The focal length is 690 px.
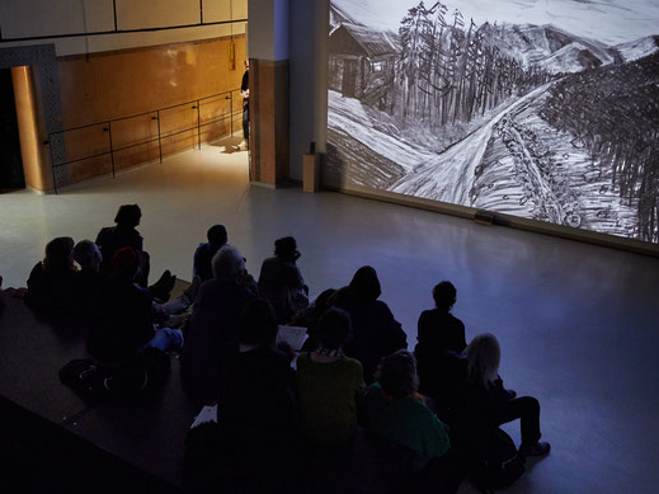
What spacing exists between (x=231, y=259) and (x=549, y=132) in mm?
5370

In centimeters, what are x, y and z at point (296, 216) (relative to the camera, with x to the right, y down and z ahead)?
(-43, -40, 901)

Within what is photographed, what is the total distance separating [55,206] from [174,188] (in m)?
1.70

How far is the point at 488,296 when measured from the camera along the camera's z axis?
268 inches

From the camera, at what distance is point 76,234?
8211 mm

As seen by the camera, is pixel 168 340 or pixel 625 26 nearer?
pixel 168 340

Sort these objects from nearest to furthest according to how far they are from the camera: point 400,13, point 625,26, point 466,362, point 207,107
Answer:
point 466,362 → point 625,26 → point 400,13 → point 207,107

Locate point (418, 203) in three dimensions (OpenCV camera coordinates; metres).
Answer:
(1.20, -0.58, 9.41)

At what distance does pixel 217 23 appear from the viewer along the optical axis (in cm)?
1244

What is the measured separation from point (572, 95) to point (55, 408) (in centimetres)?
644

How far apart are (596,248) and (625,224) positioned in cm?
41

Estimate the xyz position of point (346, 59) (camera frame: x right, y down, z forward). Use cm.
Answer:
(22, -254, 937)

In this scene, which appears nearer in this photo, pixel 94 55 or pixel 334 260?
pixel 334 260

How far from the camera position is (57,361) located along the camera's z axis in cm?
421

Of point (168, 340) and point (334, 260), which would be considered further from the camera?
point (334, 260)

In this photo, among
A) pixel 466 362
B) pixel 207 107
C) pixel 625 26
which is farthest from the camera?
pixel 207 107

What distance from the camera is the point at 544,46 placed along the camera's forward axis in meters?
7.87

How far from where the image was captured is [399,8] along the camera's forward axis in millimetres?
8674

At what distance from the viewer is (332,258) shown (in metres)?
7.62

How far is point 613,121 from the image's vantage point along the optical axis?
25.4 ft

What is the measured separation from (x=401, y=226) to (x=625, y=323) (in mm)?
3100

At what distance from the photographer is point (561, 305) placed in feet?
21.9

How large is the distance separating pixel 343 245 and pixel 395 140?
6.73 feet
